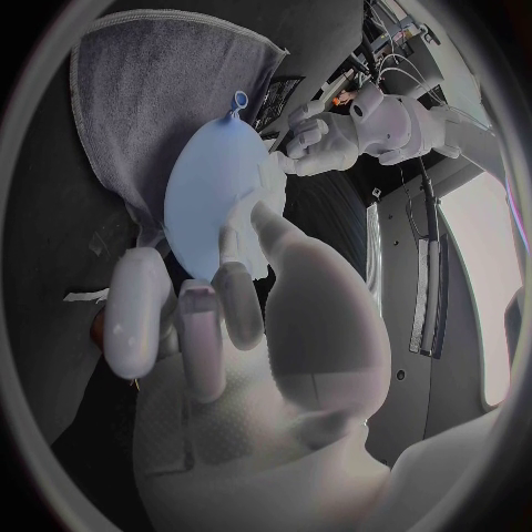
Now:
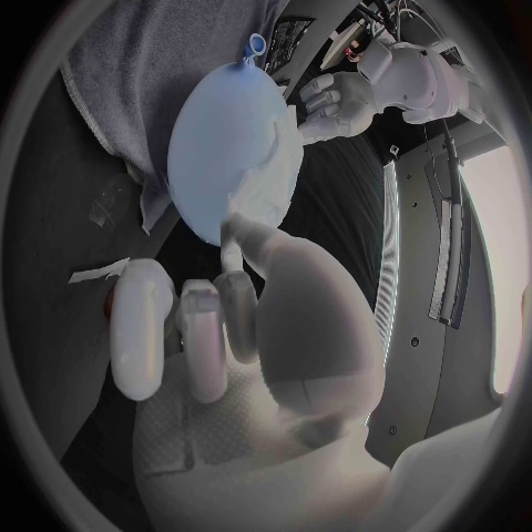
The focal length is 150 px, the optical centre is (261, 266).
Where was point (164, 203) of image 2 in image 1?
[158, 239]
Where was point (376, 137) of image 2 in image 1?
[359, 182]
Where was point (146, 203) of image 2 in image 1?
[142, 243]
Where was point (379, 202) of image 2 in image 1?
[362, 243]
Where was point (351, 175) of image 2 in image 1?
[336, 219]
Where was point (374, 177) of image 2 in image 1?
[357, 220]
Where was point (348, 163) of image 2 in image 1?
[333, 208]
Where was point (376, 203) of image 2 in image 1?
[359, 245]
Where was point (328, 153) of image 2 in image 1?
[314, 198]
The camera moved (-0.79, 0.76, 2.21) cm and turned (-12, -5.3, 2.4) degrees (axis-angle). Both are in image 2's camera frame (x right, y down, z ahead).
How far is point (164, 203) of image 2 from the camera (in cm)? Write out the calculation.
Match in image 1: (158, 239)
Lens distortion: too large to triangulate
Estimated depth ≈ 22.0 cm
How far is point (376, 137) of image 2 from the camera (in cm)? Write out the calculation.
Match in image 1: (359, 182)
Lens distortion: too large to triangulate
Estimated depth ≈ 159.5 cm
